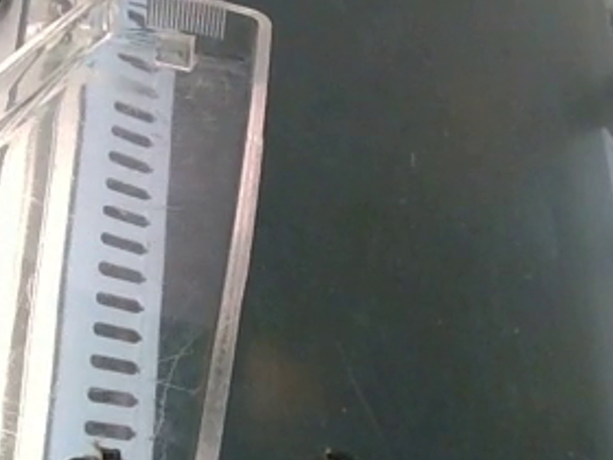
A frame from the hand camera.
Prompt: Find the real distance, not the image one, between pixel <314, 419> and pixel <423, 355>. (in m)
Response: That's roughly 0.079 metres.

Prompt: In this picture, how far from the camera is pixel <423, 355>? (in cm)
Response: Depth: 40.8 centimetres.

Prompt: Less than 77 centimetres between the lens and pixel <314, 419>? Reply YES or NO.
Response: YES.

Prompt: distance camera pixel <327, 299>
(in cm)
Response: It's about 37.5 centimetres away.

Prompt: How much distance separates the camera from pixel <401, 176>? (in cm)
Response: It's about 43.7 centimetres away.

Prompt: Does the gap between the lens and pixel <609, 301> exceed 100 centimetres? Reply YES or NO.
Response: NO.

